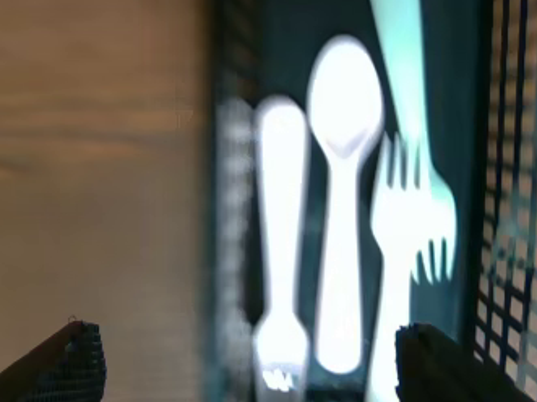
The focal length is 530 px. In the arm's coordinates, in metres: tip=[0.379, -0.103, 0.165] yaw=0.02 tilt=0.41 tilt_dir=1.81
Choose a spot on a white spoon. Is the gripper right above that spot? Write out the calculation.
White spoon: at (346, 107)
Going straight down, the gripper lands at: (270, 212)
Gap right in the picture ≈ 0.036 m
Gap up in the picture ≈ 0.053 m
Picture right, in the arm's axes = (cos(yaw), sin(yaw)) = (cos(0.02), sin(0.02)) = (1.000, 0.020)
Picture up, in the arm's axes = (-sin(yaw), cos(yaw)) = (-0.020, 1.000)
Move = gap right × picture right + gap up × picture up = 0.036 × (1.000, 0.020) + 0.053 × (-0.020, 1.000) = (0.035, 0.054) m
Goal = tip + move = (0.379, -0.103) + (0.035, 0.054) = (0.414, -0.049) m
Distance to move = √(0.035² + 0.054²) = 0.064 m
Lined up (within 0.02 m)? 0.064 ≥ 0.02, so no
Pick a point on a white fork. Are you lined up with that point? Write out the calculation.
White fork: at (401, 203)
Going straight down, the gripper lands at: (270, 212)
Gap right in the picture ≈ 0.064 m
Gap up in the picture ≈ 0.007 m
Picture right, in the arm's axes = (cos(yaw), sin(yaw)) = (cos(0.02), sin(0.02)) = (1.000, 0.020)
Picture up, in the arm's axes = (-sin(yaw), cos(yaw)) = (-0.020, 1.000)
Move = gap right × picture right + gap up × picture up = 0.064 × (1.000, 0.020) + 0.007 × (-0.020, 1.000) = (0.064, 0.008) m
Goal = tip + move = (0.379, -0.103) + (0.064, 0.008) = (0.443, -0.095) m
Distance to move = √(0.064² + 0.008²) = 0.064 m
Lined up (within 0.02 m)? 0.064 ≥ 0.02, so no
